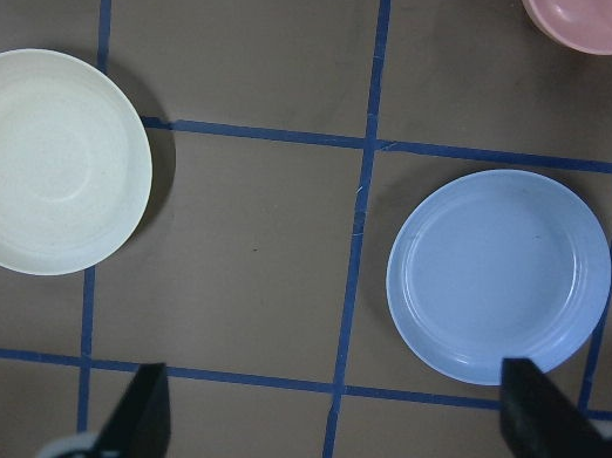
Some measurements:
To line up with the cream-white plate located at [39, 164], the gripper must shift left.
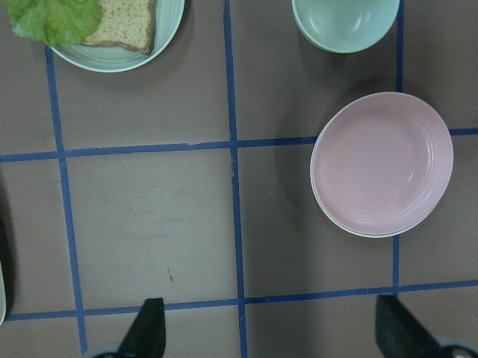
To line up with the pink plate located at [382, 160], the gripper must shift right.
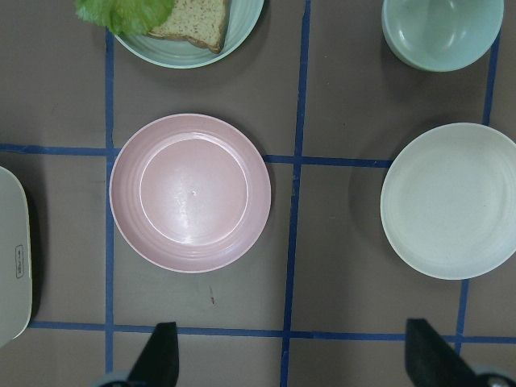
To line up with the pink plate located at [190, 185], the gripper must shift left.
